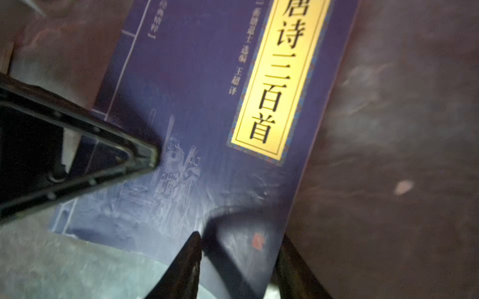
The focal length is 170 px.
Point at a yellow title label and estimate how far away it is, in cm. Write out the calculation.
Pixel: (297, 17)
Opposite edges: (254, 64), (305, 80)
Size in pixels = sqrt((305 - 254)^2 + (80 - 64)^2) = 53 px
Real size: about 2.9 cm
Depth = focal length * real size / size in pixels = 170 * 2.9 / 53 = 9.3 cm
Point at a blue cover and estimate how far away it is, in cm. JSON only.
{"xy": [165, 97], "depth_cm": 11.3}
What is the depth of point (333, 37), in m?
0.09
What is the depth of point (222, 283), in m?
0.09
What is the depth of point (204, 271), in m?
0.10
